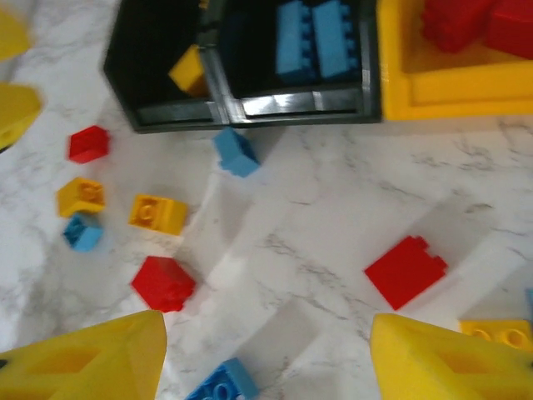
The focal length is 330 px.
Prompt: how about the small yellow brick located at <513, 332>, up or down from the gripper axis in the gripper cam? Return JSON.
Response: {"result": "down"}

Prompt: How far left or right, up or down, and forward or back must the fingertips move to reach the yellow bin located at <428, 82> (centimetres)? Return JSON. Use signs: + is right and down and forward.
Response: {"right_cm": 9.3, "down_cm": -5.6, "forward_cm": 13.5}

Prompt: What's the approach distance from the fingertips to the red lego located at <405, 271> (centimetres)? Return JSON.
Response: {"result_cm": 9.8}

